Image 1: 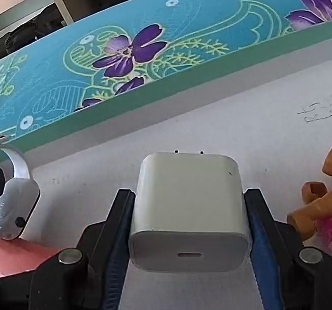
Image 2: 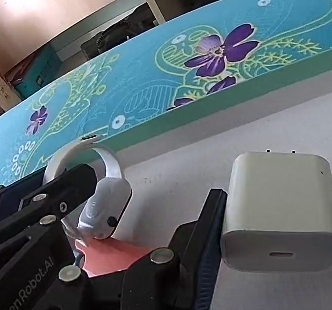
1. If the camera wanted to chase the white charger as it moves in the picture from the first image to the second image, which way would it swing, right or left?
right
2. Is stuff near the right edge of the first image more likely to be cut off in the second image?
yes
